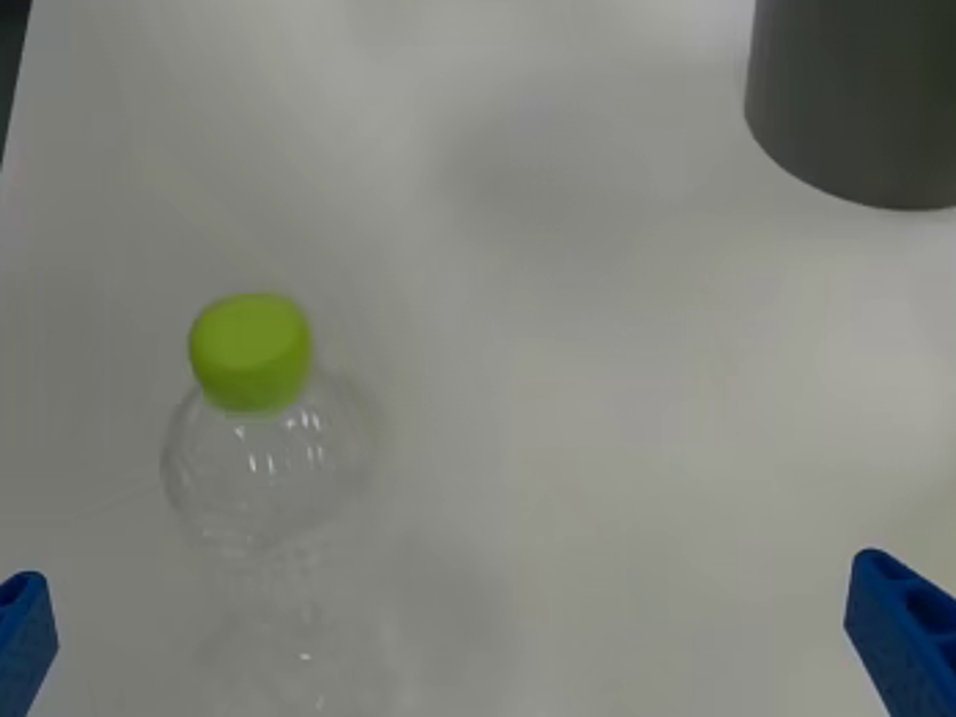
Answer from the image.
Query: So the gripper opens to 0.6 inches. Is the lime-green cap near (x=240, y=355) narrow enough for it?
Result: No.
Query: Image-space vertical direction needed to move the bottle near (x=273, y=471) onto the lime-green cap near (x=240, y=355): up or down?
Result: Up.
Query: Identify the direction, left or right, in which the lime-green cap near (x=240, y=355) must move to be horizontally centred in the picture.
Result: Right.
